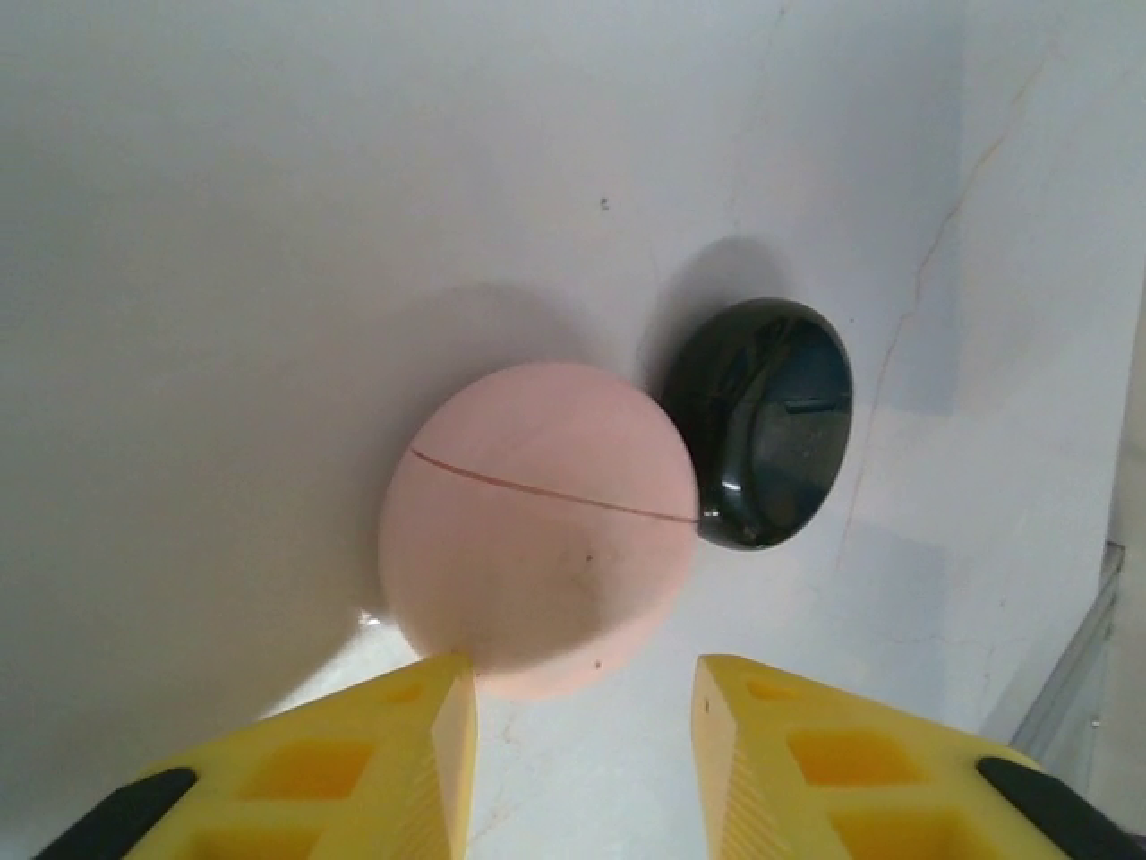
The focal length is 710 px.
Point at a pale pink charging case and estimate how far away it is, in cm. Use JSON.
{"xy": [539, 529], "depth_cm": 8.8}
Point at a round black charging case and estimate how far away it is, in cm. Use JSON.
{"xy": [758, 386], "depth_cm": 12.0}
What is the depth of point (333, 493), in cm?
9.2
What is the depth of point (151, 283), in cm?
7.4
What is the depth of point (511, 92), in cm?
9.8
